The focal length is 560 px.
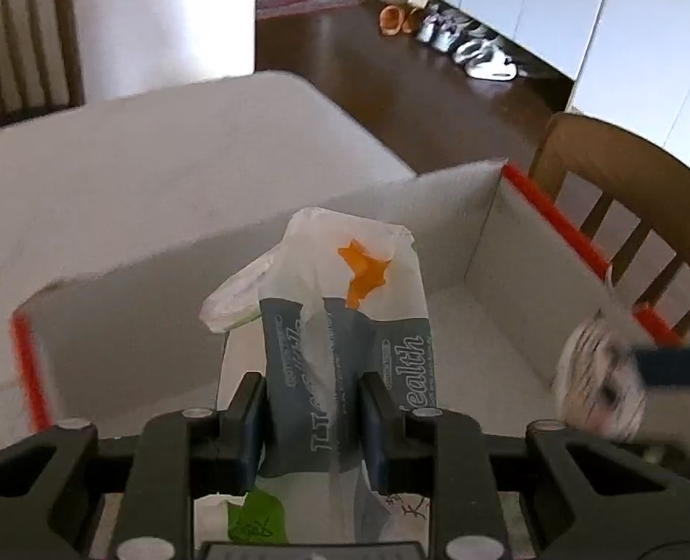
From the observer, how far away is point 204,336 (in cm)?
28.9

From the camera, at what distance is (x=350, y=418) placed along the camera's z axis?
135 millimetres

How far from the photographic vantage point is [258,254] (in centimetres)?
27.0

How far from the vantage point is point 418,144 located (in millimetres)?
1789

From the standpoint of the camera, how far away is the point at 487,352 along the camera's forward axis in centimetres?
35.5

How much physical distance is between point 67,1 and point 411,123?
48.99 inches

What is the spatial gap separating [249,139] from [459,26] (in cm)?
204.0

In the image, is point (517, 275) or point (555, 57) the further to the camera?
point (555, 57)

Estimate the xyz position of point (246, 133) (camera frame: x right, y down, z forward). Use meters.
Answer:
(-0.087, -0.131, 0.486)

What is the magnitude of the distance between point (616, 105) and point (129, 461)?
201.4cm

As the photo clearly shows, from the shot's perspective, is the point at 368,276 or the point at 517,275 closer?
the point at 368,276

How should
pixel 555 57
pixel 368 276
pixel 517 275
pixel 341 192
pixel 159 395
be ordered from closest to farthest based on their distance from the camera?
pixel 368 276 → pixel 159 395 → pixel 517 275 → pixel 341 192 → pixel 555 57

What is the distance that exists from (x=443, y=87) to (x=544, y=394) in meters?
1.927

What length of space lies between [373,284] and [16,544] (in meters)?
0.128

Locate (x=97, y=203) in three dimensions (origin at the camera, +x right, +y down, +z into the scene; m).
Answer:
(-0.195, -0.059, 0.409)

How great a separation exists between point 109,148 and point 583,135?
0.477m

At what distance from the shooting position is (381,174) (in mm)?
467

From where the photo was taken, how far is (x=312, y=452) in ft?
0.422

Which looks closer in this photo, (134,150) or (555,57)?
(134,150)

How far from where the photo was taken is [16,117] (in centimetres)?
99.6

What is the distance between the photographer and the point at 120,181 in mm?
429

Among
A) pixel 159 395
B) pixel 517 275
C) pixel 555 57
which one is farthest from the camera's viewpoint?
pixel 555 57

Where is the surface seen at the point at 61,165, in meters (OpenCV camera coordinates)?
(-0.245, -0.098, 0.433)
